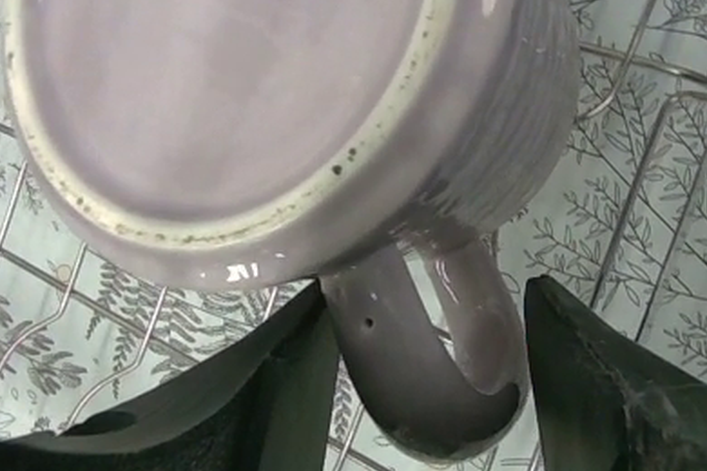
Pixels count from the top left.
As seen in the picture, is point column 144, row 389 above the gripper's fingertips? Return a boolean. False.
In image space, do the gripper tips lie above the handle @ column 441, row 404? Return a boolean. True.
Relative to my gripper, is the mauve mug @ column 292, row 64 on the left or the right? Left, that's it.
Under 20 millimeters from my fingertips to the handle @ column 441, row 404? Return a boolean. False
